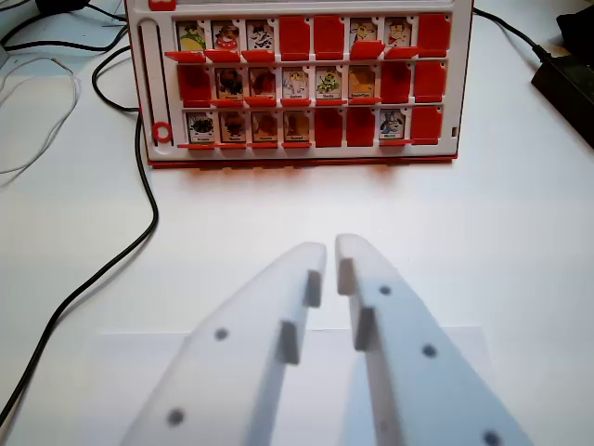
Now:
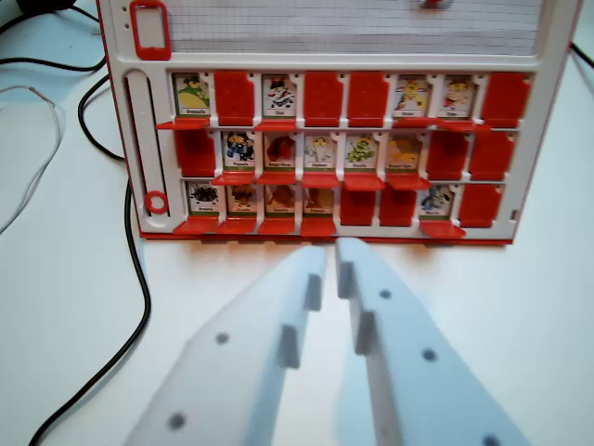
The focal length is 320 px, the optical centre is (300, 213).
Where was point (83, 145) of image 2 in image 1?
[96, 104]
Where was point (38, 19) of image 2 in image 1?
[55, 17]
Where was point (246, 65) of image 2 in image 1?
[233, 12]
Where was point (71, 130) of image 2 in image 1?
[85, 95]
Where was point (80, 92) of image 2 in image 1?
[93, 65]
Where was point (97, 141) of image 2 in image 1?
[109, 100]
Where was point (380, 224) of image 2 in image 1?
[348, 145]
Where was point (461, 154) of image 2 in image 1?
[406, 81]
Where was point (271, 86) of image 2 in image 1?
[253, 31]
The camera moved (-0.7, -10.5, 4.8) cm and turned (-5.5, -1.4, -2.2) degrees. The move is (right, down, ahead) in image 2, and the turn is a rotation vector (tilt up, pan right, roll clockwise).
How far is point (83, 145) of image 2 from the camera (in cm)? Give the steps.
Match in image 1: (96, 104)
Lens distortion: small
Without the rotation = (96, 104) rotated by (5.5, 1.4, 2.2) degrees = (104, 63)
Shift in y = 63 - 145 = -82 px
Pixels from centre = 63 - 213 = -150 px
Depth = (focal length * move down - pixels from centre * move ahead) / shift = (320 * (-10.5) - (-150) * 4.8) / (-82) = (-3360 - (-720)) / (-82) = -2640 / (-82) = 32.2 cm
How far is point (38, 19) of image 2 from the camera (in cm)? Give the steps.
Match in image 1: (55, 17)
Lens distortion: small
Without the rotation = (55, 17) rotated by (5.5, 1.4, 2.2) degrees = (60, -34)
Shift in y = -34 - 19 = -53 px
Pixels from centre = -34 - 213 = -247 px
Depth = (focal length * move down - pixels from centre * move ahead) / shift = (320 * (-10.5) - (-247) * 4.8) / (-53) = (-3360 - (-1185.6)) / (-53) = -2174.4 / (-53) = 41.0 cm
